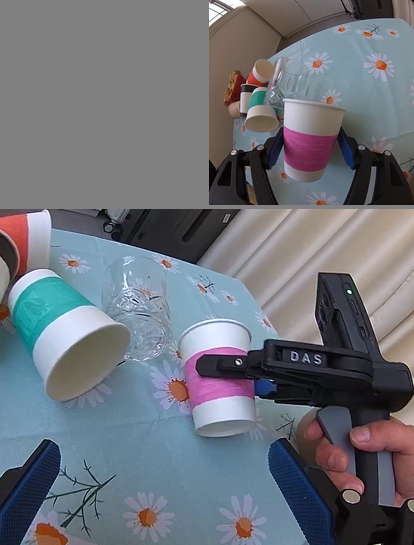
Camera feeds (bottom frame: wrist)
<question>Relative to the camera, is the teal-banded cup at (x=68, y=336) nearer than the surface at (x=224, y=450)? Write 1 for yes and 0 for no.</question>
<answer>1</answer>
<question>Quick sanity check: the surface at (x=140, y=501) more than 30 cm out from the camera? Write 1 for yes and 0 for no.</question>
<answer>0</answer>
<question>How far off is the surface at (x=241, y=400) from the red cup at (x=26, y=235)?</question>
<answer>24.0 cm or so.</answer>
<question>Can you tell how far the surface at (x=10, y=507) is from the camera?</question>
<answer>I'd say 5.6 cm.</answer>
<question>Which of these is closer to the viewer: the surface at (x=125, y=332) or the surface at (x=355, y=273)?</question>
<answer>The surface at (x=125, y=332) is in front.</answer>
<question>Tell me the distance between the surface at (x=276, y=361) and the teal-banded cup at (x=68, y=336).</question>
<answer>Around 12.9 cm.</answer>
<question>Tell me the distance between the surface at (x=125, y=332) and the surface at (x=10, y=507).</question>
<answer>Just about 14.1 cm.</answer>
